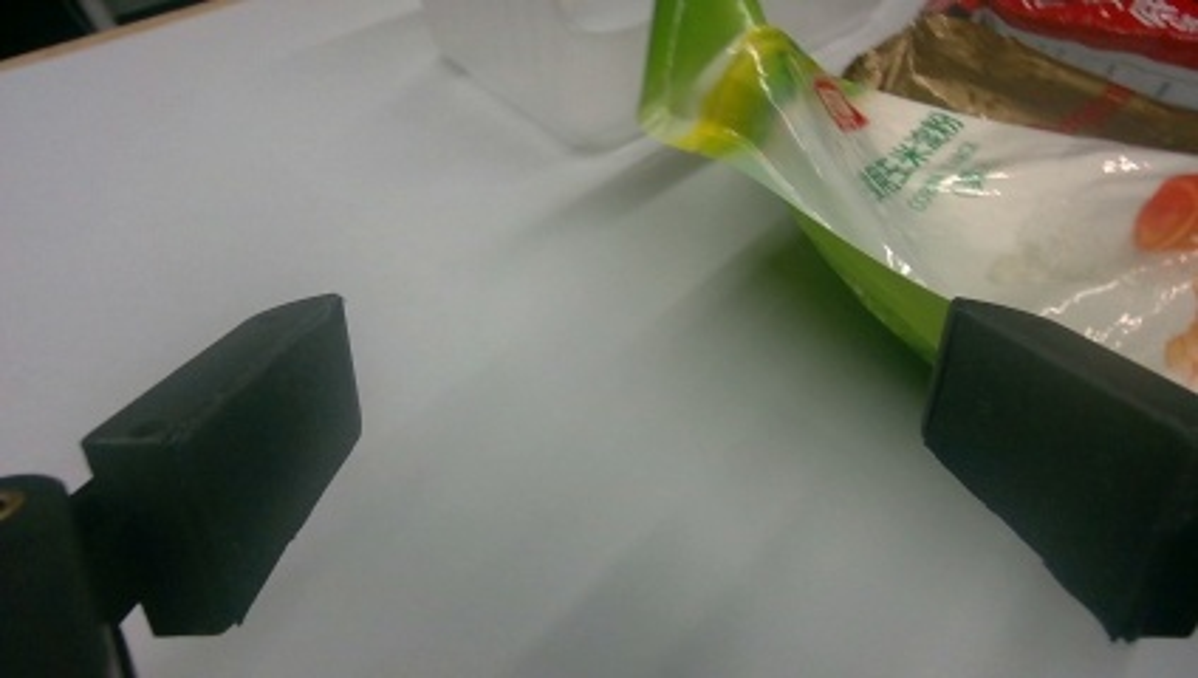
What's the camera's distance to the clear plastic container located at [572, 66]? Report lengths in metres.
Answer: 0.22 meters.
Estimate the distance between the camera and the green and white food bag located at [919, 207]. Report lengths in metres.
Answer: 0.18 meters.
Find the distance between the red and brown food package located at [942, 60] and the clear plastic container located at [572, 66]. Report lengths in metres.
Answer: 0.15 meters.
